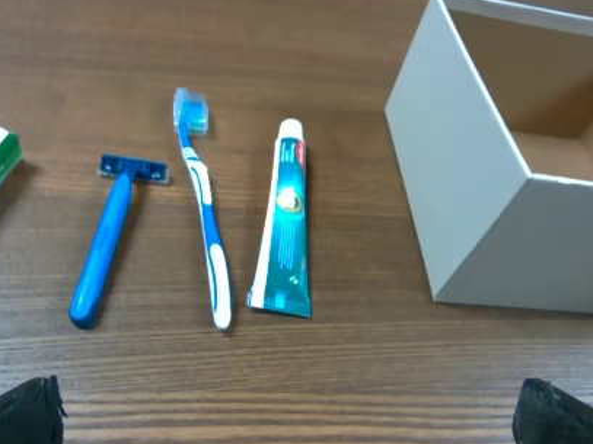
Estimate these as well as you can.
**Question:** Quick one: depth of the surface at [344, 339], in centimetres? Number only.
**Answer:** 25.2

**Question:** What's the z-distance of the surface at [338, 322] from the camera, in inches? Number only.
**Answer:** 10.2

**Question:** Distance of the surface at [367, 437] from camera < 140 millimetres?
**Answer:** nope

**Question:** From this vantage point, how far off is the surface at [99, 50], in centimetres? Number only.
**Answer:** 38.0

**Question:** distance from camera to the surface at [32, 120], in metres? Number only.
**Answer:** 0.314

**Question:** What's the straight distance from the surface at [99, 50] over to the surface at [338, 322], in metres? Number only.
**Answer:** 0.292

